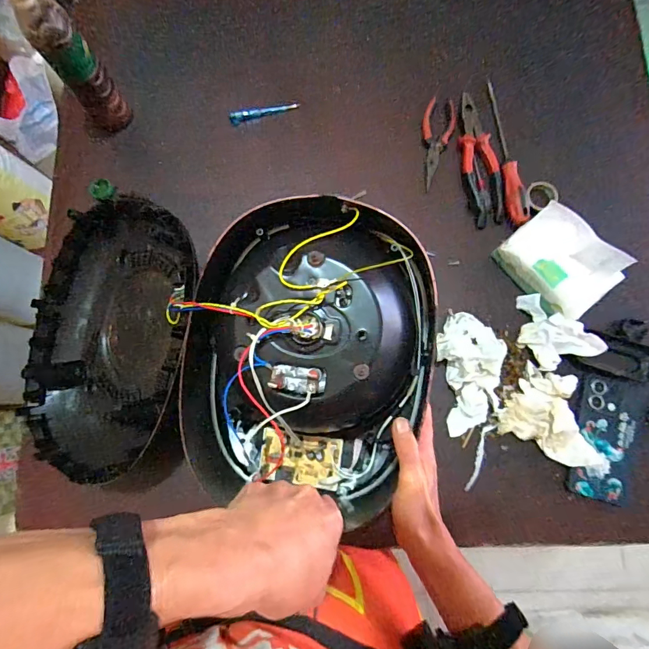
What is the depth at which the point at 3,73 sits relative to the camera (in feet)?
3.88

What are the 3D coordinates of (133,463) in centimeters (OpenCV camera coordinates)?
(-21.6, 15.7, 46.2)

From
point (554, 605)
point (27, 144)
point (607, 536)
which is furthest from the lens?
point (27, 144)

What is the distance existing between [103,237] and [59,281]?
88 mm

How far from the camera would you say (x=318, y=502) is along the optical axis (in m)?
0.32

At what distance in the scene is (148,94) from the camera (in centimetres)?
64.4

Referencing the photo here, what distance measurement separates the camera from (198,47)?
2.044 feet

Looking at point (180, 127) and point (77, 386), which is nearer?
point (77, 386)

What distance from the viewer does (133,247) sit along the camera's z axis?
0.57m

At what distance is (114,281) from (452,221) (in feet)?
1.64

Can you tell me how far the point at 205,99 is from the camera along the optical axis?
2.144 feet

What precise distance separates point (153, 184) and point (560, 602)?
1488 mm

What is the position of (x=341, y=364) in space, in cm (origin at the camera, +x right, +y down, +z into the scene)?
(1.6, 3.9, 39.4)

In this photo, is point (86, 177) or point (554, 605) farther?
point (554, 605)

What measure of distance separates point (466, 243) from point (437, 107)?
23.1 cm

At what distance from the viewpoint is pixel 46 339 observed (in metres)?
0.57

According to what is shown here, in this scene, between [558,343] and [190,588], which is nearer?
[190,588]

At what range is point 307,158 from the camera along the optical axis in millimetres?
654

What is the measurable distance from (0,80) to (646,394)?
1712 millimetres

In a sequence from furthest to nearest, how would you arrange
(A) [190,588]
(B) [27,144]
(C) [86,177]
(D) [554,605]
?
(B) [27,144], (D) [554,605], (C) [86,177], (A) [190,588]

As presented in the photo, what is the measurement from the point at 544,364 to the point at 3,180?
1383 millimetres

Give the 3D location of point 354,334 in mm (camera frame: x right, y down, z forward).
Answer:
(29, 9, 393)

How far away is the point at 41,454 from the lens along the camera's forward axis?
1.699 feet
